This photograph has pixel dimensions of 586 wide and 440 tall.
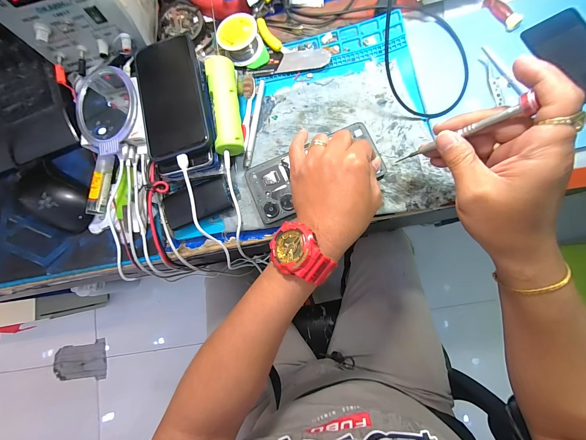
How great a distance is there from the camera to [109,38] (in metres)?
0.35

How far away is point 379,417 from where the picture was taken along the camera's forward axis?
1.005 ft

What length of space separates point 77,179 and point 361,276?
0.55m

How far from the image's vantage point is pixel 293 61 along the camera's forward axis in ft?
1.14

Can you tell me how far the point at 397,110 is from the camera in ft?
1.06

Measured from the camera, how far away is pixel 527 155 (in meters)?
0.18

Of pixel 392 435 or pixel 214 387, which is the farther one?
pixel 392 435

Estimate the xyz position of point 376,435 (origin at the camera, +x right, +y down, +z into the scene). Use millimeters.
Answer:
(96, 247, 290)

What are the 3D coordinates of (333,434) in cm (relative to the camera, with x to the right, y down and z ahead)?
(4.8, 25.1, 29.5)

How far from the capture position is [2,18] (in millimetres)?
303

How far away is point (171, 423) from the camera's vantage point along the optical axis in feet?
0.81

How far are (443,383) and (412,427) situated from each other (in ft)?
0.72

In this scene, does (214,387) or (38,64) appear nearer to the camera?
(214,387)

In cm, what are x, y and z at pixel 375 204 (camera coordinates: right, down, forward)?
(8.4, -1.6, 25.7)

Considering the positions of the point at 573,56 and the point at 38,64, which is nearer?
the point at 573,56

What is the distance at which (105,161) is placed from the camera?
347mm

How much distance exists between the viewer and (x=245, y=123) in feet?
1.11

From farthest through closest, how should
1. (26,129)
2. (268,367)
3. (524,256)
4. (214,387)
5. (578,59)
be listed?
1. (26,129)
2. (578,59)
3. (268,367)
4. (214,387)
5. (524,256)

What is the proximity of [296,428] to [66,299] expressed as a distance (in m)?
1.12

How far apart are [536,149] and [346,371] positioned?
45.3 cm

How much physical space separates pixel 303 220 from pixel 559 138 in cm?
19.7

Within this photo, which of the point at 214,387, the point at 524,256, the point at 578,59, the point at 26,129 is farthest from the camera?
the point at 26,129

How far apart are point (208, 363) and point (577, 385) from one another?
348 millimetres
